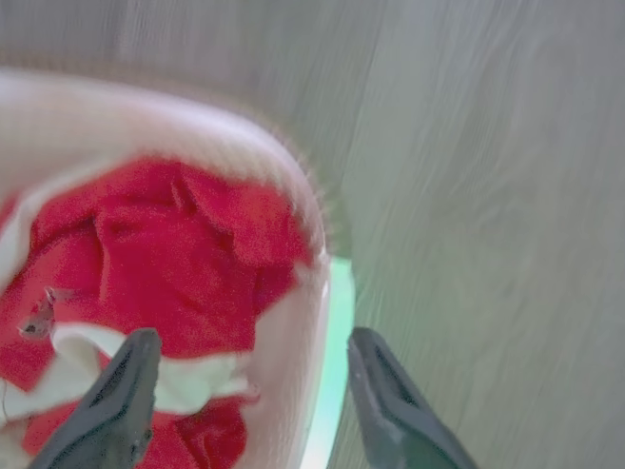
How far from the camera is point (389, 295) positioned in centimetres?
34.1

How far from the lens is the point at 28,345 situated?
27.0 cm

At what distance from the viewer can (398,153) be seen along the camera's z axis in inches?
13.56

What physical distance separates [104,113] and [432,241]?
0.748 ft

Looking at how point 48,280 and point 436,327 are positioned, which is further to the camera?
point 436,327

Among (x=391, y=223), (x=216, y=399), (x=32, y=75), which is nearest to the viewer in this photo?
(x=32, y=75)

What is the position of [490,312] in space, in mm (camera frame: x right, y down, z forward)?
(121, 54, 339)

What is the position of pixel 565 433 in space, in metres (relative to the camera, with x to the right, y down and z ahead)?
(0.171, 0.136, 0.333)

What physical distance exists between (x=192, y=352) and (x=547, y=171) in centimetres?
26.4

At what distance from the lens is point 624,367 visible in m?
0.33

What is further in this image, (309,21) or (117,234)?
(309,21)

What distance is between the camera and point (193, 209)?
276mm

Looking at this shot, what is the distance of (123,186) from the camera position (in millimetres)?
275

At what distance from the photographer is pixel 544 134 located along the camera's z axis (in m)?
0.34

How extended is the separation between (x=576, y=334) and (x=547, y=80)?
172 mm

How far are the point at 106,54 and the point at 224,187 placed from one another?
18.1 centimetres

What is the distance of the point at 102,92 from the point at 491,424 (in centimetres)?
32.2

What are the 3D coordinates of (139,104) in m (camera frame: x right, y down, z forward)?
(-0.082, -0.062, 0.218)

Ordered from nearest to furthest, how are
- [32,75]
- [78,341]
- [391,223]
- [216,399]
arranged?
[32,75] < [78,341] < [216,399] < [391,223]

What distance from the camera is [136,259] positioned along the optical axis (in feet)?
0.86

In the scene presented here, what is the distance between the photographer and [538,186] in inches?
13.40

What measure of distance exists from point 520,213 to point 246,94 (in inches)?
8.23

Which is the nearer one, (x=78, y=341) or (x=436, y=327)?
(x=78, y=341)
